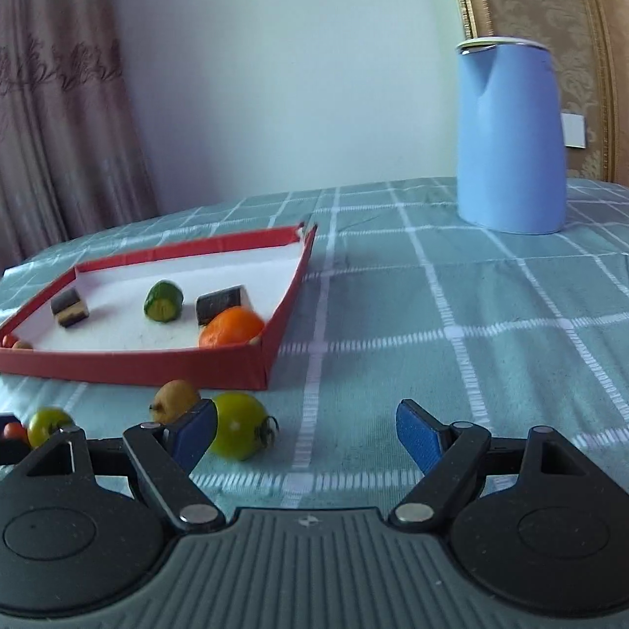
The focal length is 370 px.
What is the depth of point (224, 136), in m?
1.154
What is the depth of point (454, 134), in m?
0.895
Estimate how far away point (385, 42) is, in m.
0.816
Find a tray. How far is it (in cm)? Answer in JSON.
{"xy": [80, 357], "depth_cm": 22.7}
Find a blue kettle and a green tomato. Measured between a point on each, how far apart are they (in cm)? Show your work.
Blue kettle: at (511, 147), depth ≈ 32.7 cm
Green tomato: at (244, 432), depth ≈ 16.2 cm
Gap across the image ≈ 35.0 cm
Depth gap = 32.7 − 16.2 = 16.5 cm
Total distance = √(gap across the image² + depth gap²) = √(35.0² + 16.5²) = 38.7 cm
